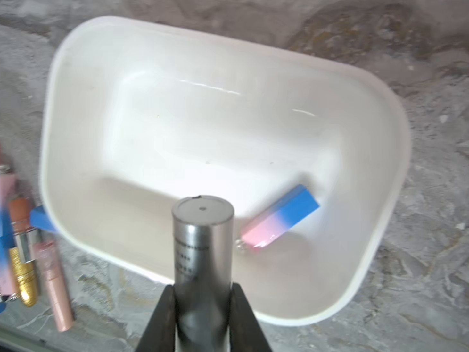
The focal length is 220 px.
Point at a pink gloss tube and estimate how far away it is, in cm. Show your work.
Pixel: (48, 260)
Opposite edges: (43, 242), (68, 329)
Size in the image = sqrt((68 - 43)**2 + (329 - 242)**2) = 91 px
True size ~ 10.8 cm
Depth = focal length * true size / size in the image = 220 * 10.8 / 91 = 26.1 cm
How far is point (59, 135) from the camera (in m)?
0.18
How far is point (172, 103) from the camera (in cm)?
21.1
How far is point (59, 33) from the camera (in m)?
0.23
